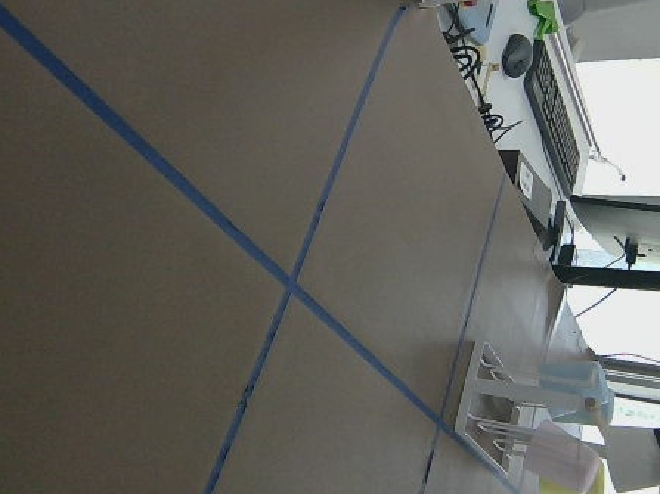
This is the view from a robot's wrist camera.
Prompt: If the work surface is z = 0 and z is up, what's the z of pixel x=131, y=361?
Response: It's 0.0 centimeters up.

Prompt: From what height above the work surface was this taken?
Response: It's 36.2 centimeters up.

